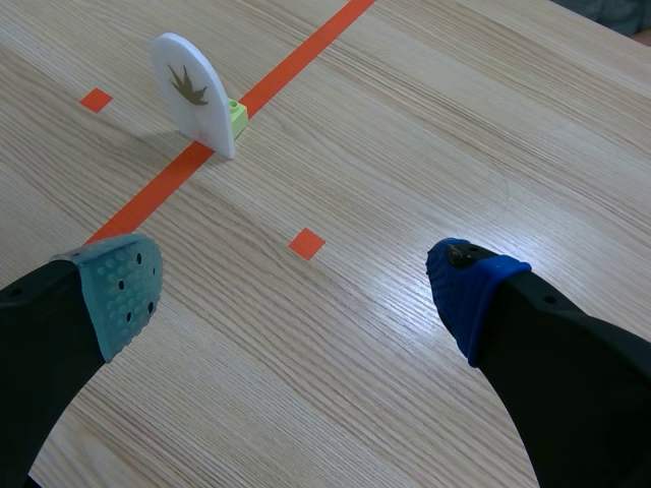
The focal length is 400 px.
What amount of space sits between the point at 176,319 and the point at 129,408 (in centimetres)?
5.9

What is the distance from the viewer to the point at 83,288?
91mm

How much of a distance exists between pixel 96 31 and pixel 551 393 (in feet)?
1.461

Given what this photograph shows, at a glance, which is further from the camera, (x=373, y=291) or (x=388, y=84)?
(x=388, y=84)

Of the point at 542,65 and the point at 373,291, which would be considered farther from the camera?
the point at 542,65

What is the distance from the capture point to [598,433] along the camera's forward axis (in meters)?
0.066

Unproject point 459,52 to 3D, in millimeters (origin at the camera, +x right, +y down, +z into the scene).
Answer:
(126, -187, 388)

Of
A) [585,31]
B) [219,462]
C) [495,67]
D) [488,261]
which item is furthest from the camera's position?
[585,31]

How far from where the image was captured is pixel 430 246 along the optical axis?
30.2cm

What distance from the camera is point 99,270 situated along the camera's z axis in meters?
0.094

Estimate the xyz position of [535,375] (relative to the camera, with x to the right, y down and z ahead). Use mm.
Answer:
(42, 27, 81)

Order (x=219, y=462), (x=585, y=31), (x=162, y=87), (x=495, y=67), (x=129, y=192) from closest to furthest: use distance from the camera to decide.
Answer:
(x=219, y=462) < (x=162, y=87) < (x=129, y=192) < (x=495, y=67) < (x=585, y=31)

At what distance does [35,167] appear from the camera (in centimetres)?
30.1

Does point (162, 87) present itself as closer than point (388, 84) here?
Yes

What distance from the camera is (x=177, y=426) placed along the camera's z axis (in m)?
0.240

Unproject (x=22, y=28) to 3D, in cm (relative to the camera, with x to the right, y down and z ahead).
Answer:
(-27.8, -19.3, 35.5)

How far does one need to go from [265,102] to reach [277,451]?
0.889 feet

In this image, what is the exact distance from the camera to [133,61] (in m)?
0.350

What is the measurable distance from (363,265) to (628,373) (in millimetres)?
232

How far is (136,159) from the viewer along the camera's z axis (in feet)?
1.020

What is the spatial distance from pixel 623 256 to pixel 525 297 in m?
0.298

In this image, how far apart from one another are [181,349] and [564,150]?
1.155 feet

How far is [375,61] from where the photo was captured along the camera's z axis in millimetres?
374
